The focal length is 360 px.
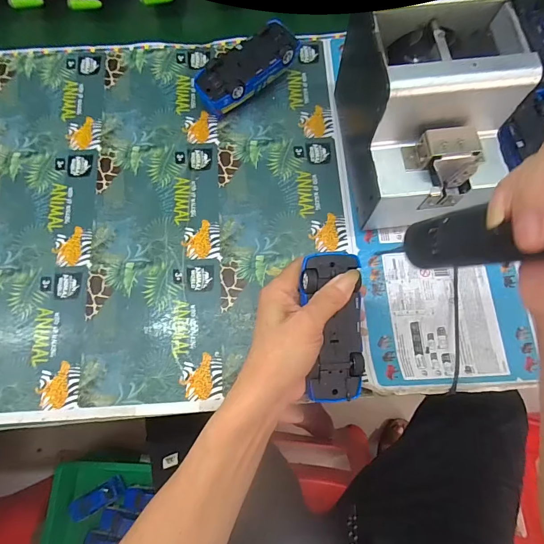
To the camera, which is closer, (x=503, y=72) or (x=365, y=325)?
(x=503, y=72)

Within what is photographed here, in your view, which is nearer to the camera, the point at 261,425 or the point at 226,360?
the point at 261,425

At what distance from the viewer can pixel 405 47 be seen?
340mm

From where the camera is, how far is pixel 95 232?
1.297ft

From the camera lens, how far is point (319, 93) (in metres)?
0.446

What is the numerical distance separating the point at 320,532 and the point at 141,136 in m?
0.589

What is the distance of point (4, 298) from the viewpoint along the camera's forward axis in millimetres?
376

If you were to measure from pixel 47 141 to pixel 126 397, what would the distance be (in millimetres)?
315

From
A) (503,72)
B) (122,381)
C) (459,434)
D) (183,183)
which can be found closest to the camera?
(503,72)

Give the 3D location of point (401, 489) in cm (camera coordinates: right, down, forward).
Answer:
(18.3, 30.7, 50.2)

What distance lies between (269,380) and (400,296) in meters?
0.181

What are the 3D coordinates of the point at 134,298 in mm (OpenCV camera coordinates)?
(-144, 28, 374)

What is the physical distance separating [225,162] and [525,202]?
327mm

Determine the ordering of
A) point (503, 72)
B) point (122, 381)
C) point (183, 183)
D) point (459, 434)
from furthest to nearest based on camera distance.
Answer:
point (459, 434), point (183, 183), point (122, 381), point (503, 72)

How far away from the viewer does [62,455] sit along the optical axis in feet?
3.340

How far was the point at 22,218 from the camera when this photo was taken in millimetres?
399

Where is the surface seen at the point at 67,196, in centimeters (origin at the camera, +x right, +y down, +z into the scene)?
(-23.4, -8.6, 40.7)

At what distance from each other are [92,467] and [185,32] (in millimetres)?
1016

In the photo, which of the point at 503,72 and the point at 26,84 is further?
the point at 26,84

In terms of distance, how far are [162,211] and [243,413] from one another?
24.0cm

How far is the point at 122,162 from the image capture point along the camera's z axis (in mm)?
418

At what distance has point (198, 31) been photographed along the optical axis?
1.729 feet

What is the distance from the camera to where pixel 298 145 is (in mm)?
426
